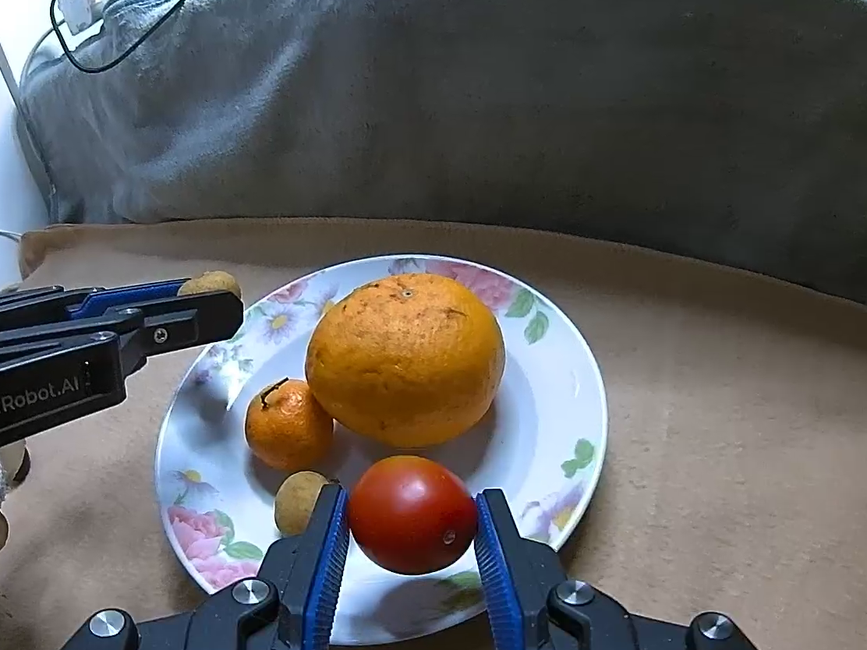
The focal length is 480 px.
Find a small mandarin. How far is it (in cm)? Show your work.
Pixel: (289, 423)
Opposite edges: (259, 392), (317, 467)
Apparent span = sqrt((317 - 259)^2 + (467 - 392)^2) = 95 px
True span: about 3.7 cm
Distance = focal length * true span / apparent span = 480 * 3.7 / 95 = 18.7 cm
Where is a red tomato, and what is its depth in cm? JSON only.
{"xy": [411, 513], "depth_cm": 10.7}
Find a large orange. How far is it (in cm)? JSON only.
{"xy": [405, 358], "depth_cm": 15.5}
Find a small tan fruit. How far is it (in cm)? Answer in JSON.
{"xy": [299, 502], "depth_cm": 16.4}
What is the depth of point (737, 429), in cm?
16.9
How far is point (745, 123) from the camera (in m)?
0.152
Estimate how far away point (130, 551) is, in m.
0.186
